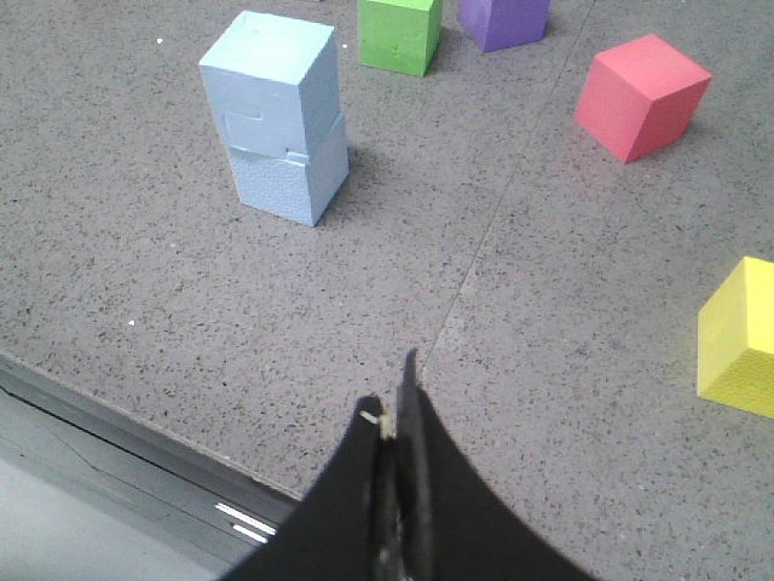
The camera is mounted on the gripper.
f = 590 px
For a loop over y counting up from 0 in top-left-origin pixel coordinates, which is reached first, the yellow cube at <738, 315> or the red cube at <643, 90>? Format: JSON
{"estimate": "the red cube"}
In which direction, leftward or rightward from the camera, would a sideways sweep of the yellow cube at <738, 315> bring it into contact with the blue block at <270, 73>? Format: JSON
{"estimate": "leftward"}
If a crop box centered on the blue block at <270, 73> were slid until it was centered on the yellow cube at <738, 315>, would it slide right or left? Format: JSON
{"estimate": "right"}
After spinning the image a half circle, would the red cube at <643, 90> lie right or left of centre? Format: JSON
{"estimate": "left"}
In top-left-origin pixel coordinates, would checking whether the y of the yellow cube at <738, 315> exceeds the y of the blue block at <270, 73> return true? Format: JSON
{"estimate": "yes"}
